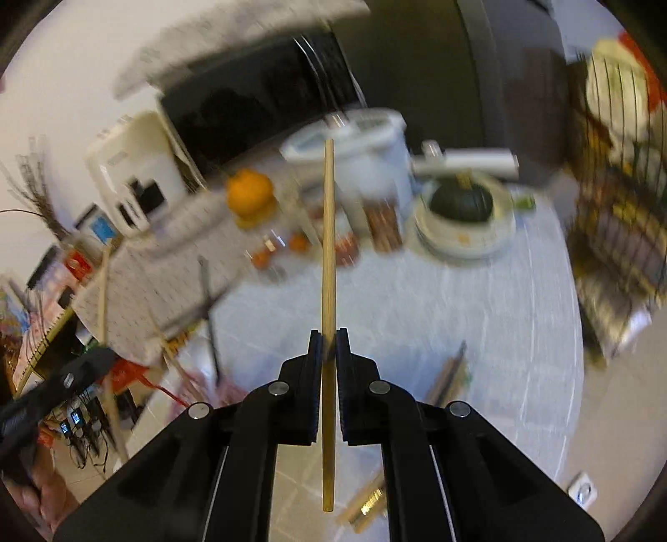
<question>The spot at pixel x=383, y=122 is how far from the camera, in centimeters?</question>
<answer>40.0 centimetres.</answer>
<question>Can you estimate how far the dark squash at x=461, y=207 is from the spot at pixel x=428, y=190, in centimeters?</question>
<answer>7.7 centimetres.</answer>
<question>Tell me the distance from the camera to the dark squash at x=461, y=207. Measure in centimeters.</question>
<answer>31.0 centimetres.</answer>
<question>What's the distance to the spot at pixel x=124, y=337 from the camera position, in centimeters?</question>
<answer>58.9 centimetres.</answer>
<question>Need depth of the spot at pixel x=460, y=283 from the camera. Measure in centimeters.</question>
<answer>33.9 centimetres.</answer>
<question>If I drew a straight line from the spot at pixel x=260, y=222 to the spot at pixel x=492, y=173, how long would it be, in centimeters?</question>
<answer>41.0 centimetres.</answer>
